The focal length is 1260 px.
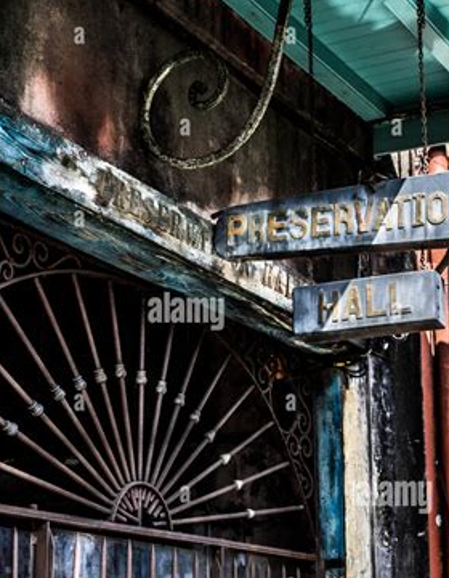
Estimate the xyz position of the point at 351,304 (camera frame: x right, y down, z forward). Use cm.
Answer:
(52, 6, 512)

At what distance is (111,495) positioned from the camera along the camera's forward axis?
5.33m

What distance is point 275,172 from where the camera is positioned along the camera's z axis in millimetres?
6426

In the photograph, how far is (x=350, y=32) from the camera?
20.9 feet

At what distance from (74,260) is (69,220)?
0.41 metres

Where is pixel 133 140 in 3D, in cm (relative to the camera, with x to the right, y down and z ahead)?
(-38, -62, 528)

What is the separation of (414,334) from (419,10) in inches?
94.4

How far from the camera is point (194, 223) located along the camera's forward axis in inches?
217

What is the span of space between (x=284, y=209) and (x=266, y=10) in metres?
1.55

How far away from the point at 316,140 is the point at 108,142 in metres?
1.94

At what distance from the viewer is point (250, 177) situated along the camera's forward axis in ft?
20.3

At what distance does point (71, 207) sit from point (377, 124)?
301 centimetres

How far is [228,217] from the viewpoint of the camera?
514 centimetres

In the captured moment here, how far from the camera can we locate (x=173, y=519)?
5856 millimetres

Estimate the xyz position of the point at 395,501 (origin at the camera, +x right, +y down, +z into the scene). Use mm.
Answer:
(944, 1174, 6936)

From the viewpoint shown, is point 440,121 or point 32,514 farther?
point 440,121

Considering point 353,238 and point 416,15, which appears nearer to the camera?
point 353,238

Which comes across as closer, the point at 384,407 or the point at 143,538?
the point at 143,538

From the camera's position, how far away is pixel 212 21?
5948 mm

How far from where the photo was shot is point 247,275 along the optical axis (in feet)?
19.2

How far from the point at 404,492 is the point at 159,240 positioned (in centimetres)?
262
